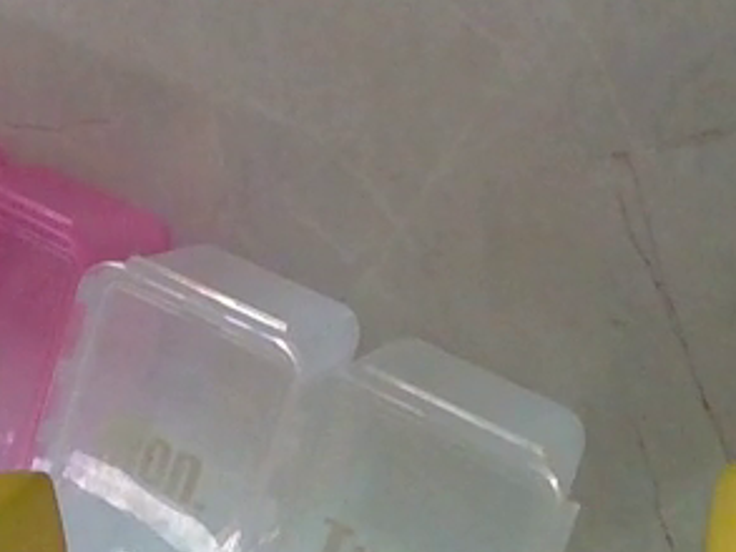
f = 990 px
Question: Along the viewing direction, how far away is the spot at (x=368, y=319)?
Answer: 13 cm

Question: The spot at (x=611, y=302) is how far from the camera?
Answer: 12 cm

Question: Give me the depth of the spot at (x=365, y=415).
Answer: 11 cm

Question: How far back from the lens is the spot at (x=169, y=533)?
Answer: 11 cm

